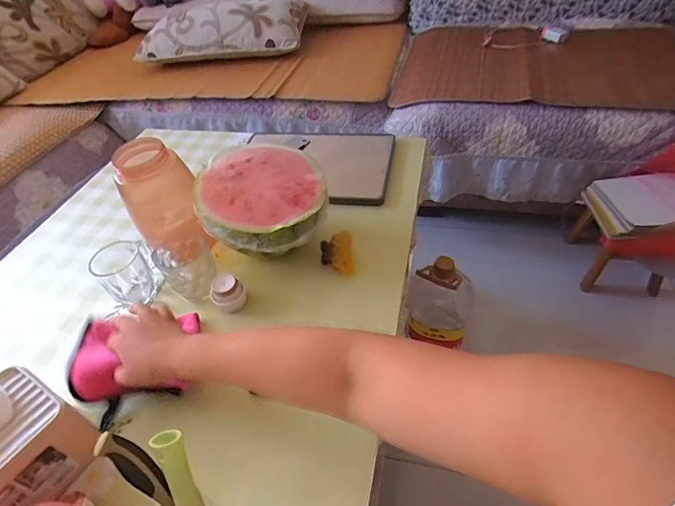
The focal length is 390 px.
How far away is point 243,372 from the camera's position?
1.333ft

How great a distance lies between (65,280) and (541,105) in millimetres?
1216

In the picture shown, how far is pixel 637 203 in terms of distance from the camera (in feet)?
3.66

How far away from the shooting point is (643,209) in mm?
1124

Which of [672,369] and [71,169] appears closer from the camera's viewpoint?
[672,369]

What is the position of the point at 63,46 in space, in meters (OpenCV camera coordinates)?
(-1.212, -0.913, 1.733)

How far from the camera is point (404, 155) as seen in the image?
0.86 m

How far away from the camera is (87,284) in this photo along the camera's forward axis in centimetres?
68.8

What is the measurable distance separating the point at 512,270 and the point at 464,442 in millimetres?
1281

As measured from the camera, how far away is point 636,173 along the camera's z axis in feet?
3.59

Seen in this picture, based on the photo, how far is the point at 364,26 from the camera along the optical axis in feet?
5.50

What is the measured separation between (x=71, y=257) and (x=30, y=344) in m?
0.20

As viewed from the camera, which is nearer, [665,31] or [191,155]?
[191,155]

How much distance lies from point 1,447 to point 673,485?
555mm

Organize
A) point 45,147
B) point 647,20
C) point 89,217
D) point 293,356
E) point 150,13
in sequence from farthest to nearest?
point 150,13 → point 647,20 → point 45,147 → point 89,217 → point 293,356

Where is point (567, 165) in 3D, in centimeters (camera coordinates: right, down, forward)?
(67.6, -25.6, 115.2)

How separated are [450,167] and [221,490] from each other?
3.433 feet

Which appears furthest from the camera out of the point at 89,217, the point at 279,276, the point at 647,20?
the point at 647,20

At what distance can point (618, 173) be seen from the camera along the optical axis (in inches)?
44.88

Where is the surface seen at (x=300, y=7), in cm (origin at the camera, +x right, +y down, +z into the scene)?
(-14.9, -98.5, 157.4)

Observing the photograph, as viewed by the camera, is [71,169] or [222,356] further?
[71,169]

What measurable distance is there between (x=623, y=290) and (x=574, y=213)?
28.5cm

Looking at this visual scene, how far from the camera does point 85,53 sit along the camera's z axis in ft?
6.07
